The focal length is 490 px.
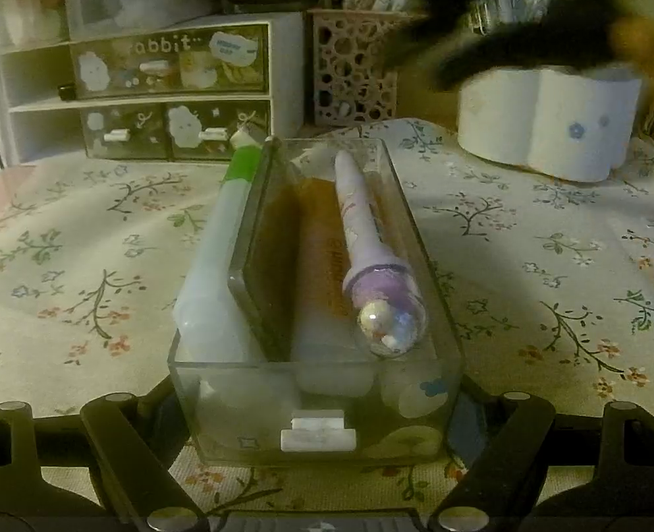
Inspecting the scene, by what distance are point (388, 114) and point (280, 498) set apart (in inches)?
12.70

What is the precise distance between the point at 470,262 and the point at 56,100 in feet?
1.02

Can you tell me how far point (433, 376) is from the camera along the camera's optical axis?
116mm

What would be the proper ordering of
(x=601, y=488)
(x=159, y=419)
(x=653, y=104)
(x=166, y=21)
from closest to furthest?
1. (x=601, y=488)
2. (x=159, y=419)
3. (x=166, y=21)
4. (x=653, y=104)

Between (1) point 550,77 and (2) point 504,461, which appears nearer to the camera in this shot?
(2) point 504,461

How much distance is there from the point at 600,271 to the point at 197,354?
0.20m

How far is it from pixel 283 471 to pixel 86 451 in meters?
0.06

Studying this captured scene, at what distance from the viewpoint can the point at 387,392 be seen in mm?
117

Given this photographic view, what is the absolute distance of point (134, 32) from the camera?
0.27 meters

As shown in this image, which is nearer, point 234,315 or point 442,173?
point 234,315

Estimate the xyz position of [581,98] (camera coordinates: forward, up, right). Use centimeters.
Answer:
(26.9, 10.5, 16.1)

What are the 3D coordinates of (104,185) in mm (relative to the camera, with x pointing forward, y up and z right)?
(286, 51, -141)

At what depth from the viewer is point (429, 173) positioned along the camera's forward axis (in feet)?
1.03

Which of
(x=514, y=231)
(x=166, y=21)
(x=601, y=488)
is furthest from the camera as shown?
(x=166, y=21)

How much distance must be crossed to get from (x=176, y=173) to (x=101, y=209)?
0.06m

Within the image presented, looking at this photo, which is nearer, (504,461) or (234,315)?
(504,461)

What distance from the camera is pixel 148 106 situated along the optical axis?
30.2cm

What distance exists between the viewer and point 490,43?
0.18m

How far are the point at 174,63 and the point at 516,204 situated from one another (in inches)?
9.03

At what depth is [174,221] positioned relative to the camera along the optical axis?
0.25 m

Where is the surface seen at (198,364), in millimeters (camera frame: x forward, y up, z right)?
(113, -23, -31)

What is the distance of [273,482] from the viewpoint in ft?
0.43

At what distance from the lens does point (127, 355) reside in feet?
0.55
